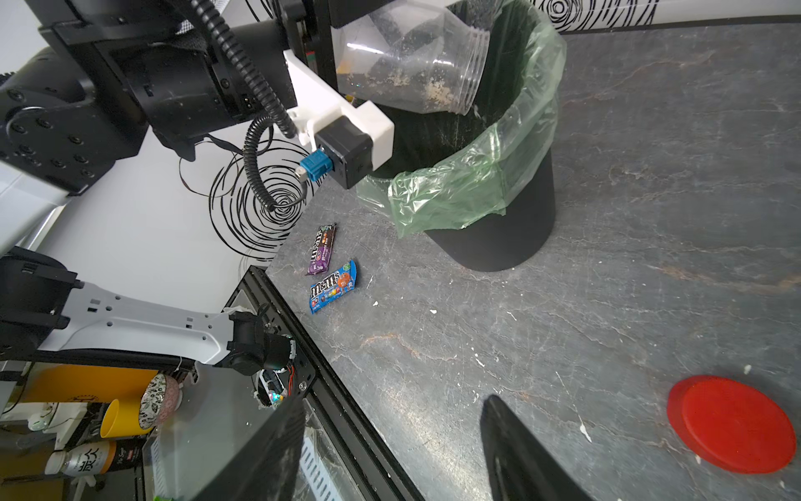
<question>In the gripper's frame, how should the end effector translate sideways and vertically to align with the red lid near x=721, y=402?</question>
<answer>The gripper should go 28.1 centimetres right and 12.9 centimetres down.</answer>
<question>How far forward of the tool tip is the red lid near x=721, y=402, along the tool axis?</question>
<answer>The red lid near x=721, y=402: 10.0 centimetres.</answer>
